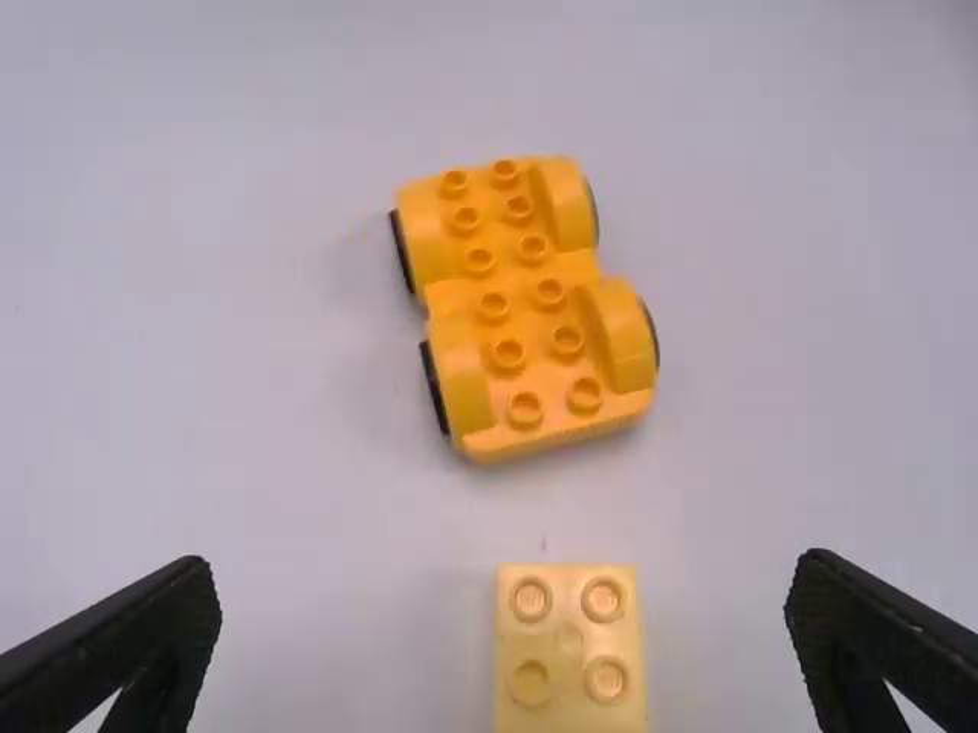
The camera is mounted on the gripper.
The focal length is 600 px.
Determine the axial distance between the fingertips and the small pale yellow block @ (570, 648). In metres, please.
0.018 m
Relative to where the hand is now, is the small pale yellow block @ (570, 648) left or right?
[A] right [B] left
[A]
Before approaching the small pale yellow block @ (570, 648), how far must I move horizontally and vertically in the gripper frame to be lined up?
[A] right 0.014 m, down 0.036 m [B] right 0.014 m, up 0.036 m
[A]
